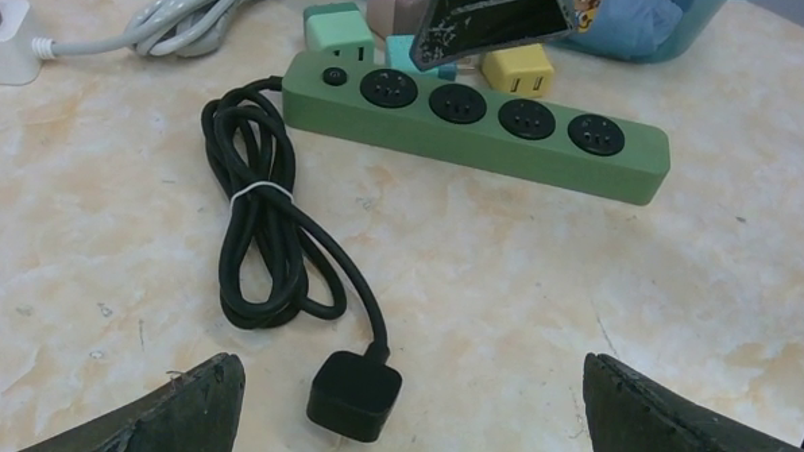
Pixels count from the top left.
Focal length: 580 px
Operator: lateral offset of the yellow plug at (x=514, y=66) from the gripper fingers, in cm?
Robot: right: 7.1 cm
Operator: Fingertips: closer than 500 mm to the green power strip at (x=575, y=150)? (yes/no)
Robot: yes
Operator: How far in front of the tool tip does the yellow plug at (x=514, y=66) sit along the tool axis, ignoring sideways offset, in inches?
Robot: 11.9 in
